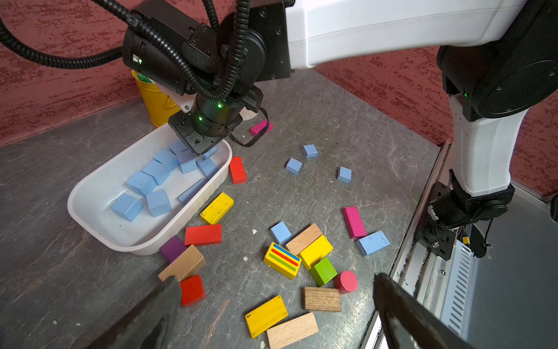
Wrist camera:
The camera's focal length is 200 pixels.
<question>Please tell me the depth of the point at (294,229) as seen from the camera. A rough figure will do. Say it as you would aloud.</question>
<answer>Three hundred eighty-nine millimetres.</answer>
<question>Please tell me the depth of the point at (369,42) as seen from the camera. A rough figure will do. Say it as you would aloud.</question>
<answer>One hundred seventy-five millimetres.</answer>
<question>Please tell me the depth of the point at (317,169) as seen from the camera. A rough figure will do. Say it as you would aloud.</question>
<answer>Four hundred eighty-six millimetres.</answer>
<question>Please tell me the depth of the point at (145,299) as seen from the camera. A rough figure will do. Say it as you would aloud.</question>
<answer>Seventy-seven millimetres.</answer>
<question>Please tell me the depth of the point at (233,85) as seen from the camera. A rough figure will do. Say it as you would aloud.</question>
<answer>One hundred ninety-one millimetres.</answer>
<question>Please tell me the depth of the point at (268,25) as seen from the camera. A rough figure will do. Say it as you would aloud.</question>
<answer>One hundred sixty-two millimetres.</answer>
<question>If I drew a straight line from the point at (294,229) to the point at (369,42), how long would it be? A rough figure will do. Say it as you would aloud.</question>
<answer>Three hundred six millimetres.</answer>
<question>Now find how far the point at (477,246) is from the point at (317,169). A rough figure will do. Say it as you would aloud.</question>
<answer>Three hundred eighty-three millimetres.</answer>
